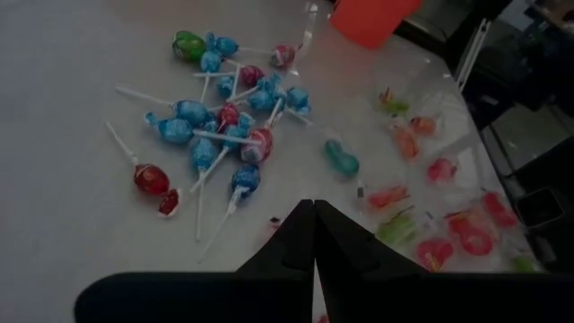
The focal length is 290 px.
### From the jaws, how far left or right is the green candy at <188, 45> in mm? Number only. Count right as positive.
-110

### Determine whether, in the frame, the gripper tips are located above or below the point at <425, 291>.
above

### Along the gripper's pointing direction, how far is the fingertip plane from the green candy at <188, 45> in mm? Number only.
213

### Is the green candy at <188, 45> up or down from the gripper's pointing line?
up

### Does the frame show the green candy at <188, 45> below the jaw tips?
no

